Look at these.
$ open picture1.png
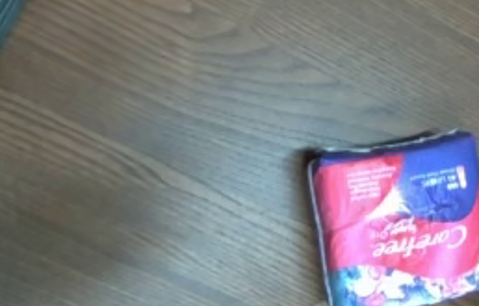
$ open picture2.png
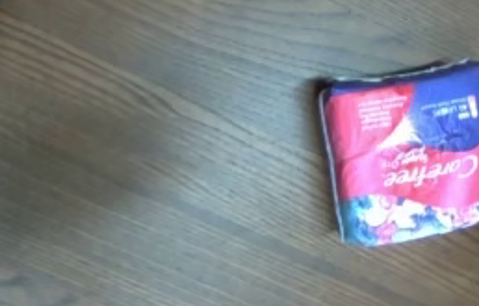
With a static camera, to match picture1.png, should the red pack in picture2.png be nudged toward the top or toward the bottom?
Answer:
Toward the bottom
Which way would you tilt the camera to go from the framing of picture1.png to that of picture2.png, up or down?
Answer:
Down
